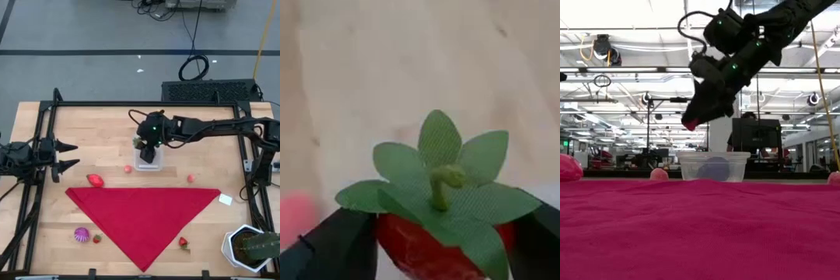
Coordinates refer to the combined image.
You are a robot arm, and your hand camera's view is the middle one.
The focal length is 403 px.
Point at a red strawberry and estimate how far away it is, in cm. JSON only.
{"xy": [436, 249], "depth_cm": 8.1}
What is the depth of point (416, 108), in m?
0.246
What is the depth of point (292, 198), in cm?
20.6
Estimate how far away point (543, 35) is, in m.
0.257
